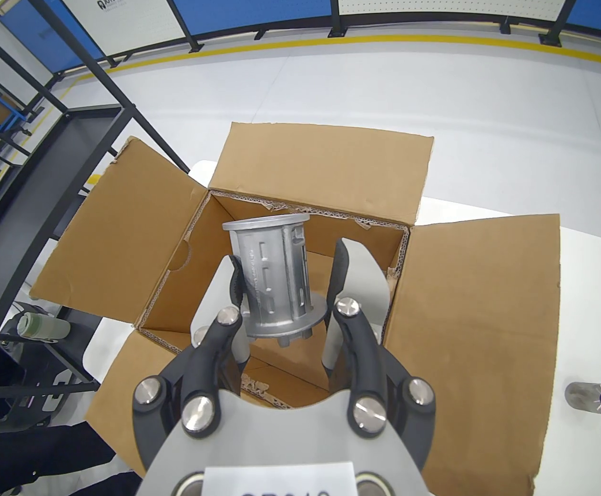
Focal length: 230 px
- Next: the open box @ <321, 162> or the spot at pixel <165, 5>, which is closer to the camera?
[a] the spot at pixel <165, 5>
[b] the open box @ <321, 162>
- b
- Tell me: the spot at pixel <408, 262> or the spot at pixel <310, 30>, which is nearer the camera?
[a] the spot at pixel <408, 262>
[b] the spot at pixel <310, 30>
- a
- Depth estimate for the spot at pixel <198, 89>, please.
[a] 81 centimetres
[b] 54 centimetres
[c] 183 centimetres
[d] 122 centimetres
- c
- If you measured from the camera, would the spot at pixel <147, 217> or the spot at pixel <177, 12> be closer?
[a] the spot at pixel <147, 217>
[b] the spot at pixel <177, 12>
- a
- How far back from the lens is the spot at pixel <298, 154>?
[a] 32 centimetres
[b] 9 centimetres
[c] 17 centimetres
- a
